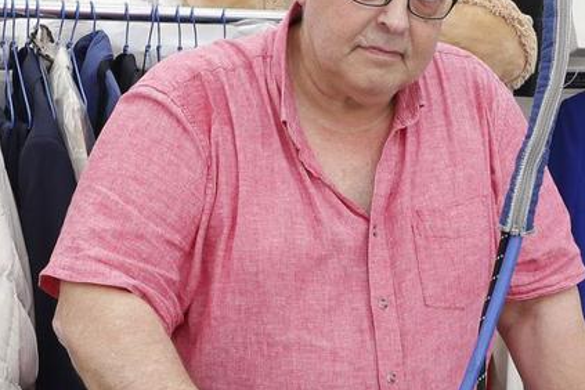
<question>What distance separates the short sleeve at (137, 206) from the camera?
A) 5.7 feet
B) 2.8 feet</question>
<answer>A)</answer>
